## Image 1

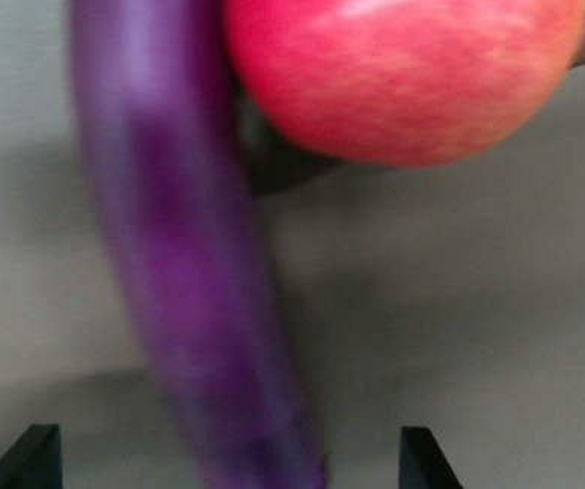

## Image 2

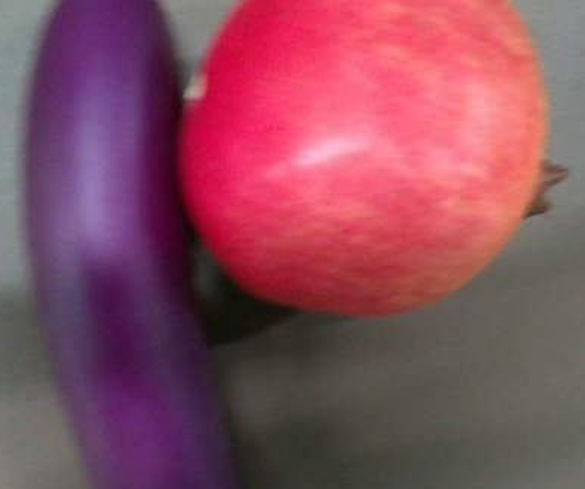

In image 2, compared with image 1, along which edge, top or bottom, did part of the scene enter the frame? top
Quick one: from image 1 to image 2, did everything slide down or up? down
